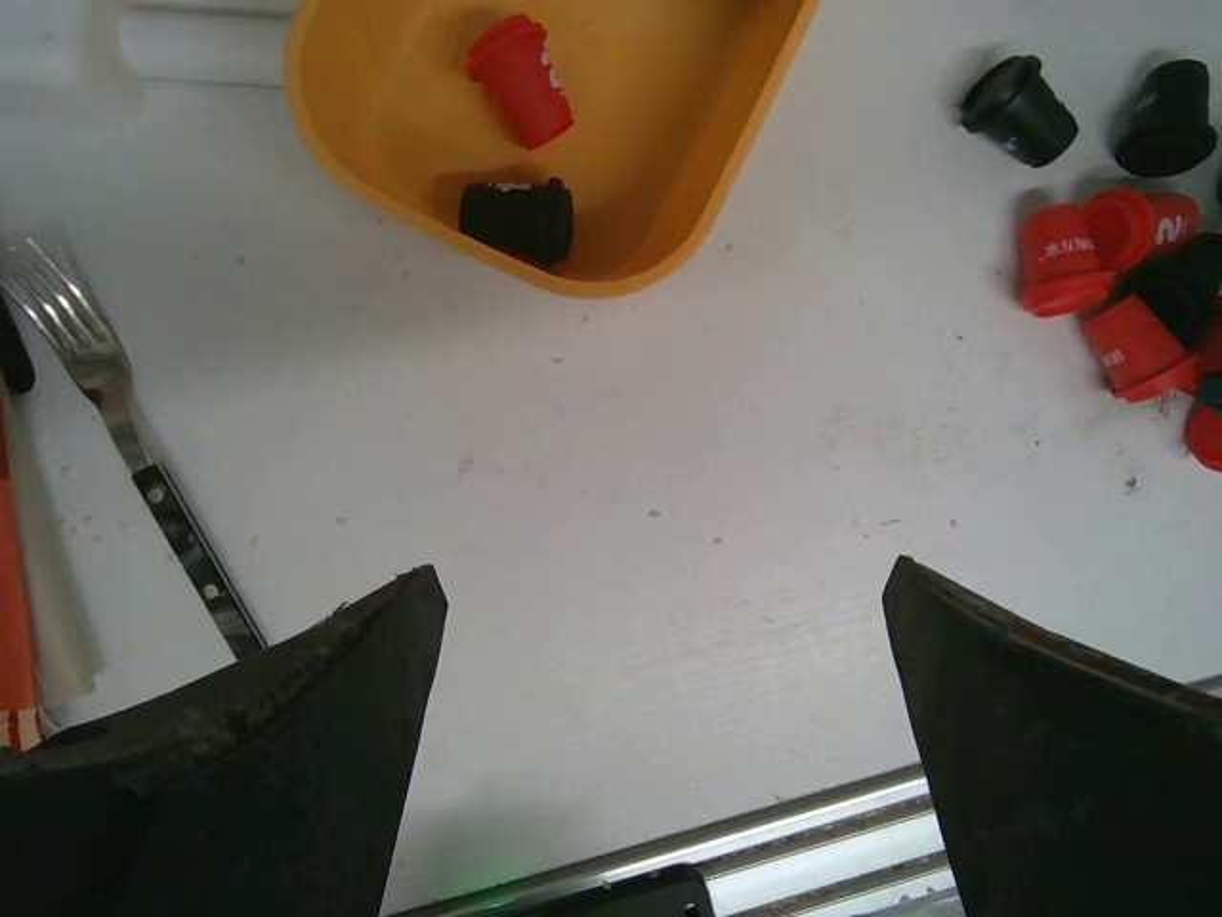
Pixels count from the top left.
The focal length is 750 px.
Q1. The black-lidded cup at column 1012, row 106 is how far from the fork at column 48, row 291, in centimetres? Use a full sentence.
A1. The segment joining the fork at column 48, row 291 and the black-lidded cup at column 1012, row 106 has a length of 41.8 centimeters.

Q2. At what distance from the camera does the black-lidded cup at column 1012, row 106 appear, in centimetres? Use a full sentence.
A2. In camera coordinates, the black-lidded cup at column 1012, row 106 has a depth of 31.7 centimeters.

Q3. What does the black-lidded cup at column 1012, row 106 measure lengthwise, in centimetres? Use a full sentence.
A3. The longest visible dimension of the black-lidded cup at column 1012, row 106 is 4.8 centimeters.

